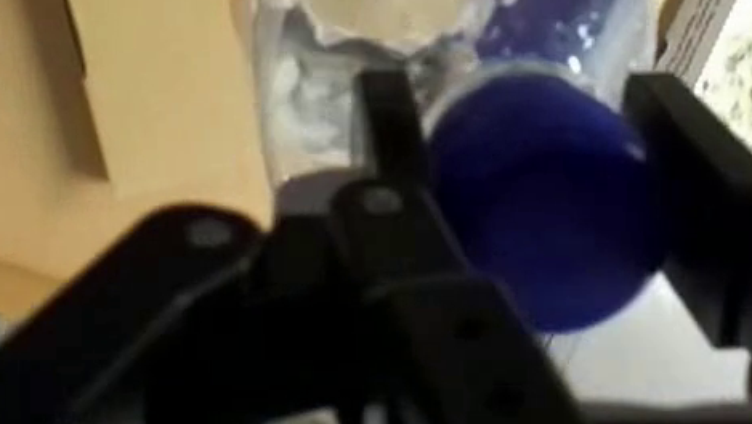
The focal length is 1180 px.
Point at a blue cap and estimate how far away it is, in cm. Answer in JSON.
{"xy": [544, 188], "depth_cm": 15.1}
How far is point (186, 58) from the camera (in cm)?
52.0
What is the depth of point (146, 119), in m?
0.523
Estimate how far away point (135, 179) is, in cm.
52.9
